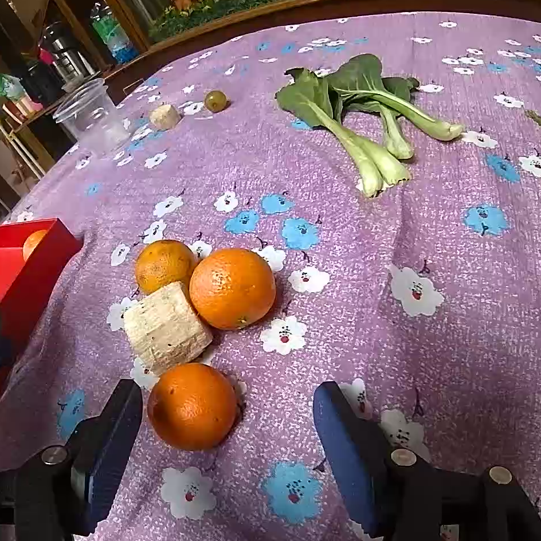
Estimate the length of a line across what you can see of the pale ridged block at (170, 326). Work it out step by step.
Actual size ≈ 3.1 cm
Edge pixels: (130, 346), (196, 314)
Size in the image = √((196 − 130)² + (346 − 314)²) = 73 px
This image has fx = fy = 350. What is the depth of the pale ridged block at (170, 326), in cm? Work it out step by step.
Depth = focal length × actual size / size in the image = 350 × 3.1 / 73 = 14.9 cm
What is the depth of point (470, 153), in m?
0.157
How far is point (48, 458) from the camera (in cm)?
7.2
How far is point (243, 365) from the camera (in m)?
0.146
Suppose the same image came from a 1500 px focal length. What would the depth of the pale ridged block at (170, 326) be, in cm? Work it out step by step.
Depth = focal length × actual size / size in the image = 1500 × 3.1 / 73 = 63.7 cm
